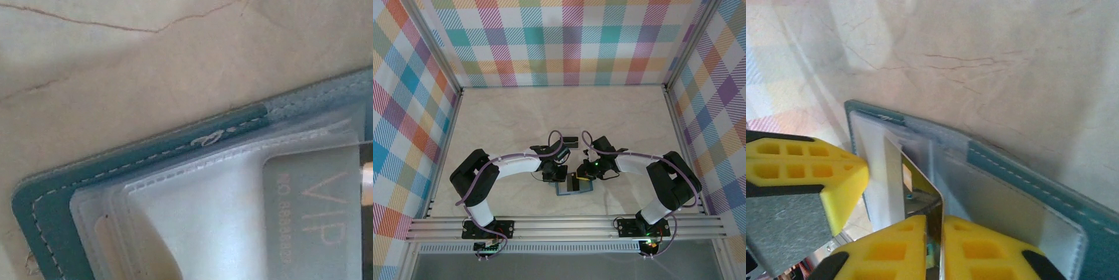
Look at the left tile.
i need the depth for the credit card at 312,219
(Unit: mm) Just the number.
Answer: 93
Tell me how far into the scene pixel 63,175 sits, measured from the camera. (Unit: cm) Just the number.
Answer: 8.0
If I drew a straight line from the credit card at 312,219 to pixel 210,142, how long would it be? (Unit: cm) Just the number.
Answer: 3.1
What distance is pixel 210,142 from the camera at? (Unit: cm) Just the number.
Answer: 8.7
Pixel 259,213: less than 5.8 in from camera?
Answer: yes
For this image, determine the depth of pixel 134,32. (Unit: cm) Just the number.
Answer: 7.7
